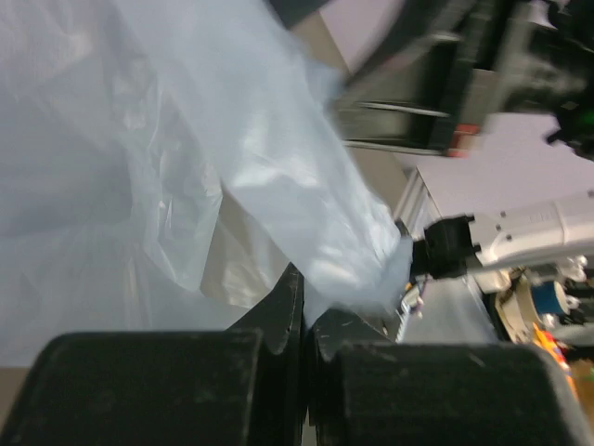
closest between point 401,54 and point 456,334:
Point 401,54
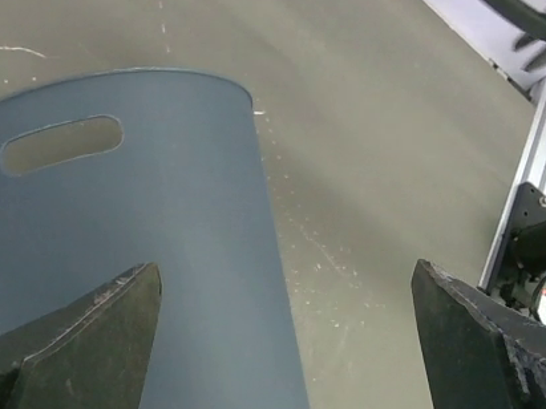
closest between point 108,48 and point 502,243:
Point 108,48
